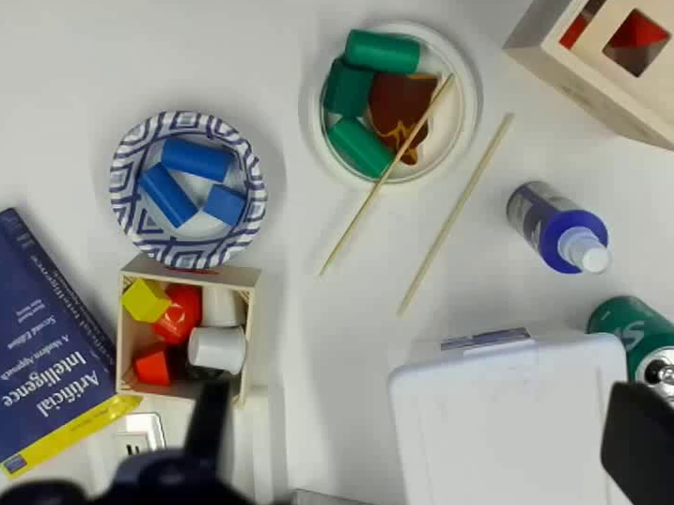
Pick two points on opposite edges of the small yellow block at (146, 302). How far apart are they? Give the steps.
Physical span ≈ 4.4 cm
Opposite edges: (128, 285), (161, 316)
Span in the image = √((161 − 128)² + (316 − 285)²) = 45 px
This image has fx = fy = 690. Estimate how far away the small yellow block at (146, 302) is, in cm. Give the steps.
Distance = focal length × physical span / span in the image = 690 × 4.4 / 45 = 67.5 cm
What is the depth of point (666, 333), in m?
0.613
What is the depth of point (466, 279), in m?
0.700
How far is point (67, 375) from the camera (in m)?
0.725
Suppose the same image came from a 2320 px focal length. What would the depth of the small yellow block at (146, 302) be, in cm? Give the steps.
Distance = focal length × physical span / span in the image = 2320 × 4.4 / 45 = 226.8 cm
